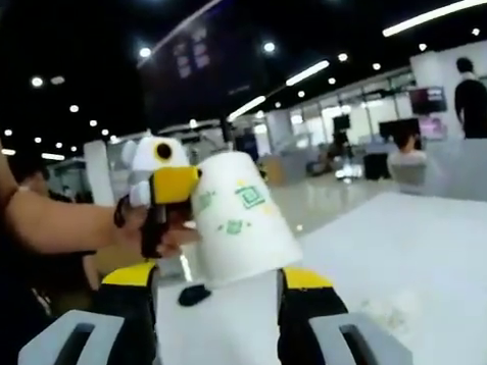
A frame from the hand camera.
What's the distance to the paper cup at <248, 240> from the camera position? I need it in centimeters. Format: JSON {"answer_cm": 10.8}
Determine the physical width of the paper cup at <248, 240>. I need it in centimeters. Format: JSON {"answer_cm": 4.8}
